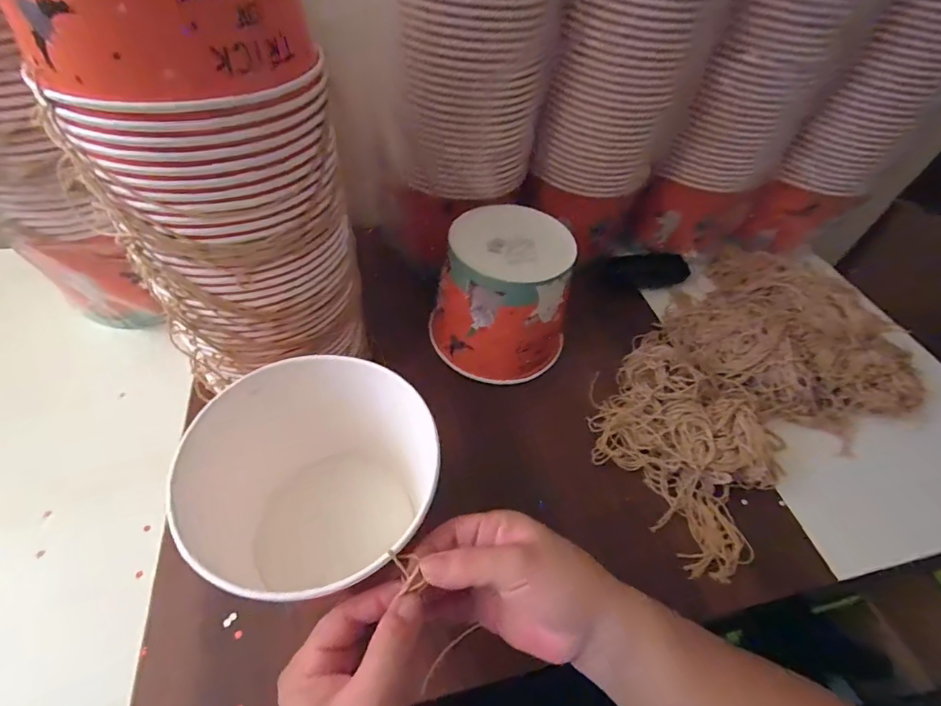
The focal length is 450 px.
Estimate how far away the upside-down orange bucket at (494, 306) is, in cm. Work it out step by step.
Opposite edges: (502, 204), (502, 385)
Actual span ~ 19.6 cm
Span in the image = 385 - 204 = 181 px
Distance from the camera = focal length * actual span / span in the image = 450 * 19.6 / 181 = 48.7 cm
